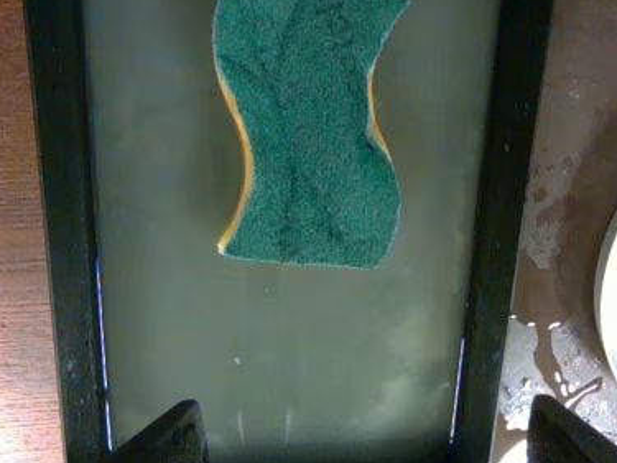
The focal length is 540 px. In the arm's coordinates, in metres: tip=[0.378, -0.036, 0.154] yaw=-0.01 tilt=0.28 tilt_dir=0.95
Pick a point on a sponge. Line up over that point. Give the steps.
Sponge: at (305, 17)
Spot straight below the gripper: (316, 247)
Error right in the picture ≈ -0.004 m
Error up in the picture ≈ 0.089 m
Picture right, in the arm's axes = (cos(yaw), sin(yaw)) = (cos(-0.01), sin(-0.01)) = (1.000, -0.010)
Picture up, in the arm's axes = (-sin(yaw), cos(yaw)) = (0.010, 1.000)
Move = error right × picture right + error up × picture up = -0.004 × (1.000, -0.010) + 0.089 × (0.010, 1.000) = (-0.003, 0.089) m
New position = tip + move = (0.378, -0.036) + (-0.003, 0.089) = (0.375, 0.053) m
Distance to move = √((-0.003)² + 0.089²) = 0.089 m
Lined up to begin with (within 0.02 m)? 0.089 ≥ 0.02, so no
